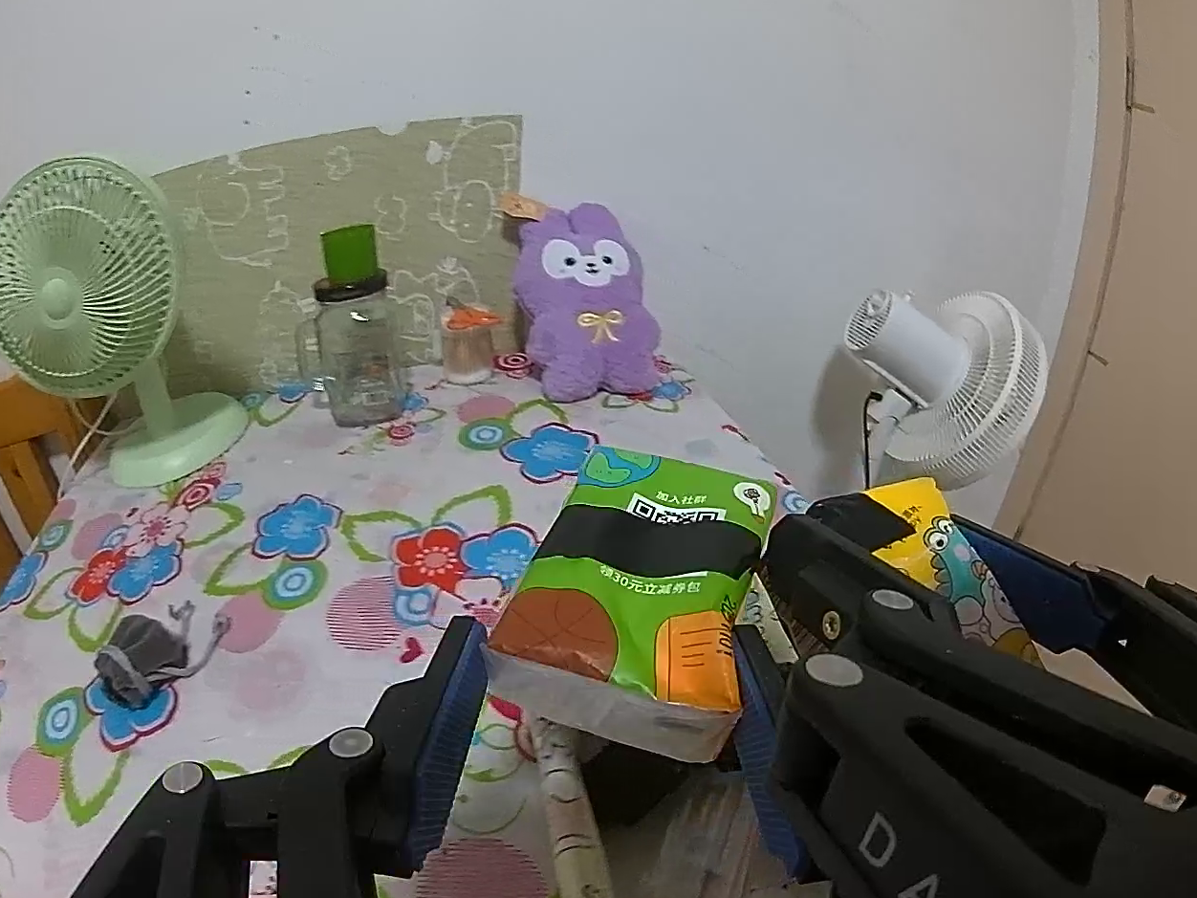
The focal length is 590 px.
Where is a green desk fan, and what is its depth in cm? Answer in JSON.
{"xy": [118, 306], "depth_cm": 33.2}
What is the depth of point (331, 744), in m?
0.07
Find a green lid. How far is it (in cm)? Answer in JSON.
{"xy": [346, 246], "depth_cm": 45.7}
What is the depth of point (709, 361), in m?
0.78
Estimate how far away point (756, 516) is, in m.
0.14
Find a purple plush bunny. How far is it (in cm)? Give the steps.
Pixel: (580, 272)
Endpoints: (529, 315), (642, 291)
Size in pixels = √((642 − 529)² + (315 − 291)²) = 116 px
True size ≈ 11.8 cm
Distance = focal length × true size / size in pixels = 590 × 11.8 / 116 = 60.0 cm
